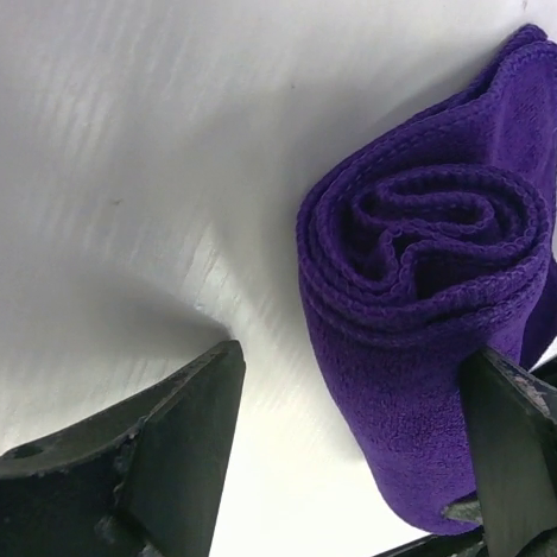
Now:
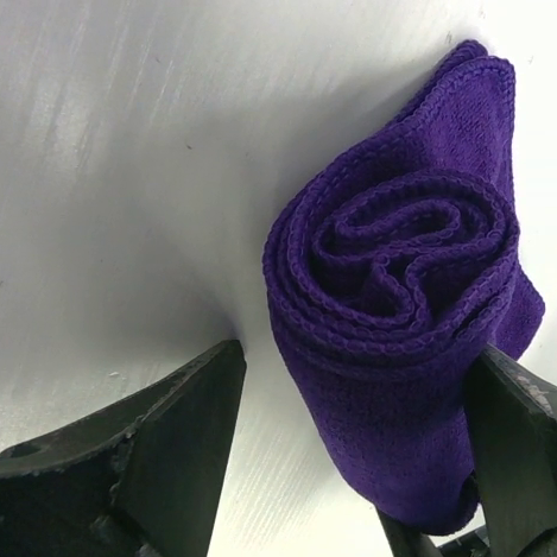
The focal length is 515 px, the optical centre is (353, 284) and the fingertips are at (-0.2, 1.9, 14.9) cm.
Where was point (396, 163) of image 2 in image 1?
[453, 145]
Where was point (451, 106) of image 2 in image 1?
[511, 87]
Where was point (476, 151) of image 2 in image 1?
[528, 134]
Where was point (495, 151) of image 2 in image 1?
[546, 136]
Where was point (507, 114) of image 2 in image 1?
out of view
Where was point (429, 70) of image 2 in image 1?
[491, 50]
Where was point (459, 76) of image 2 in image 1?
[518, 59]
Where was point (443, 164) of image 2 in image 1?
[497, 145]
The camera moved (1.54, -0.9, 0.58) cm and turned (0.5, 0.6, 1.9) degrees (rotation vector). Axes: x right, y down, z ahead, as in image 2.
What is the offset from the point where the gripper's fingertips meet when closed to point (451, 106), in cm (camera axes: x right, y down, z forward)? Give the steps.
Same point in image 1: (511, 87)
Lens distortion: small
With the camera's turn undone = (511, 87) rotated by (-0.5, -0.6, -1.9) degrees = (498, 88)
Disparity in x = 498 - 451 = 47 px
Pixels from centre = 498 - 353 = 145 px
Depth = (focal length · move right - pixels from centre · move ahead) / disparity = (515 · 1.54 - 145 · 0.58) / 47 = (793.1 - 84.1) / 47 = 709 / 47 = 15.1 cm
Right of the camera = (x - centre x) · depth / focal length = (451 - 353) · 15.1 / 515 = 2.9 cm
Down from the camera = (y - centre y) · depth / focal length = (106 - 284) · 15.1 / 515 = -5.2 cm
From the fingertips = (right, down, depth) - fingertips = (2.9, -5.2, 15.1) - (-0.2, 1.9, 14.9) = (3.1, -7.1, 0.2) cm
Between the fingers? no
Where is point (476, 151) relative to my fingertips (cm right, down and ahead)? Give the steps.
Same point in image 1: (528, 134)
Lens distortion: small
With the camera's turn undone = (528, 134) rotated by (-0.5, -0.6, -1.9) degrees = (517, 134)
Disparity in x = 517 - 476 = 41 px
Pixels from centre = 517 - 353 = 164 px
Depth = (focal length · move right - pixels from centre · move ahead) / disparity = (515 · 1.54 - 164 · 0.58) / 41 = (793.1 - 95.12) / 41 = 697.98 / 41 = 17.0 cm
Right of the camera = (x - centre x) · depth / focal length = (476 - 353) · 17.0 / 515 = 4.1 cm
Down from the camera = (y - centre y) · depth / focal length = (151 - 284) · 17.0 / 515 = -4.4 cm
From the fingertips = (right, down, depth) - fingertips = (4.1, -4.4, 17.0) - (-0.2, 1.9, 14.9) = (4.3, -6.3, 2.1) cm
Between the fingers? no
